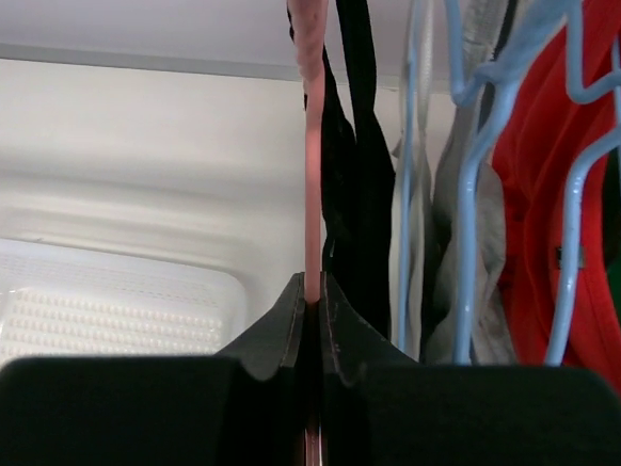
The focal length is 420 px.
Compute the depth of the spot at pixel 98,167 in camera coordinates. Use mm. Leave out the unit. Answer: 554
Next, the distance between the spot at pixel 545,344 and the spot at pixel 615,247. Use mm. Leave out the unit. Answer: 81
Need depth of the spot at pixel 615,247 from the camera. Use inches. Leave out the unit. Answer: 10.8
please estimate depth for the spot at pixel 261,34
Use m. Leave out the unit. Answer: 0.540
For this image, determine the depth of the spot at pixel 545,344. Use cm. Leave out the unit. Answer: 28.9
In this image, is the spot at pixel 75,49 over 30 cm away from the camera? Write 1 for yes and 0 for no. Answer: 1
